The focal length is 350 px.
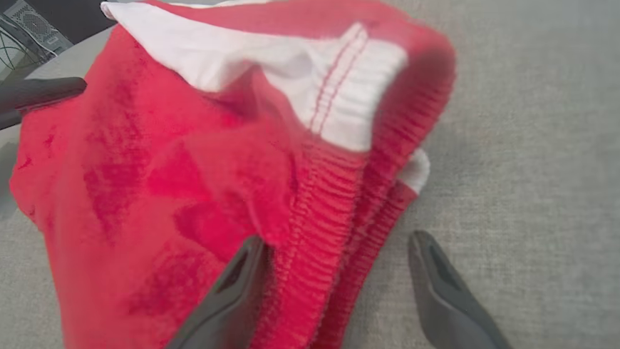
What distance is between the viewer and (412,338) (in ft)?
0.327

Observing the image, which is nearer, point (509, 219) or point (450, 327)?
point (450, 327)

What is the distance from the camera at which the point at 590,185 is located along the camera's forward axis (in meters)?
0.099

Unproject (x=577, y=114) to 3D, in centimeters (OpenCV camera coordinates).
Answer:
(9.1, -2.1, 11.4)

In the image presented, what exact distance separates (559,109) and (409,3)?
113 millimetres

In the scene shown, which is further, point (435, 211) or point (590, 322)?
point (435, 211)

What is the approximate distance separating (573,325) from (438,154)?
0.071 m

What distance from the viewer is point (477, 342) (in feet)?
0.215

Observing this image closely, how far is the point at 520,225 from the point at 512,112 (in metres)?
0.047

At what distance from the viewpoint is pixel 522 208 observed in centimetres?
10.5

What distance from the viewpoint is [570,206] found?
99 mm

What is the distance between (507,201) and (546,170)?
0.053 feet

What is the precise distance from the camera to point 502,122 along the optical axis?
127mm

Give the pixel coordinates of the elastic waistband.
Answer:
[335,212]

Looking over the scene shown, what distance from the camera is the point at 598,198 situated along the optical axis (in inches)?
3.80

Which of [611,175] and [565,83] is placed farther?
[565,83]

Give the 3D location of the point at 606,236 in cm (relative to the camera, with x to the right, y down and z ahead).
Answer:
(8.3, 1.7, 9.0)

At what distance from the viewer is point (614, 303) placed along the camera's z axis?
80 millimetres
